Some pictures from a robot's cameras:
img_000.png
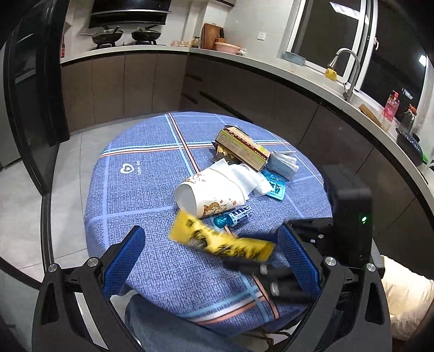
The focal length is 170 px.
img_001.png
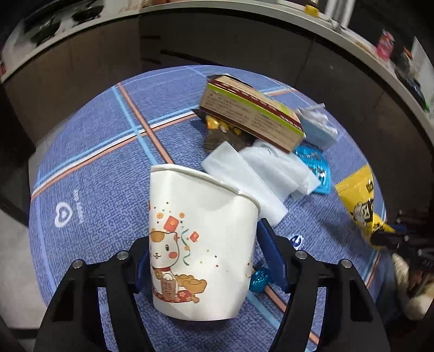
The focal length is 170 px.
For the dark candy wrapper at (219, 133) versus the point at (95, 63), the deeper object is the point at (95, 63).
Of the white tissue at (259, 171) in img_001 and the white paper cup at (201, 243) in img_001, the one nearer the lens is the white paper cup.
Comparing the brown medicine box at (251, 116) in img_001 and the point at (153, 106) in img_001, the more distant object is the point at (153, 106) in img_001.
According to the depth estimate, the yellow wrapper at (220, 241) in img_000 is 189 millimetres from the camera.
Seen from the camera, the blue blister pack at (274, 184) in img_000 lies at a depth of 311 millimetres.
